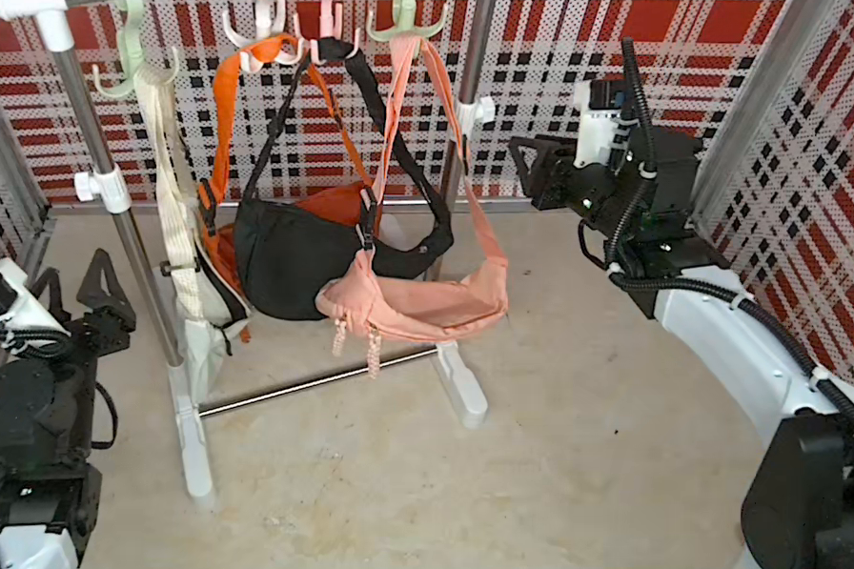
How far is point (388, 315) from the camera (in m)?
0.805
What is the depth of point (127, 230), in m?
0.762
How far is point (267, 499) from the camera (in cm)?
90.2
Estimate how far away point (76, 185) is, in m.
0.698
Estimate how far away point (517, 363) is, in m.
1.042
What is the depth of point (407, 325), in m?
0.810
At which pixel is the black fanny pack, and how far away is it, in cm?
(286, 258), 83.4 cm
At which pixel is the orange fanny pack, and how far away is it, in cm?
(221, 234), 83.4 cm
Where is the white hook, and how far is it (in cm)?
(270, 14), 64.6 cm
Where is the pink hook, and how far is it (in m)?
(332, 25), 0.650 m
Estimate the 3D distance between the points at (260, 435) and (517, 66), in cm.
67.4
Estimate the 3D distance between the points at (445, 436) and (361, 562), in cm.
20.4
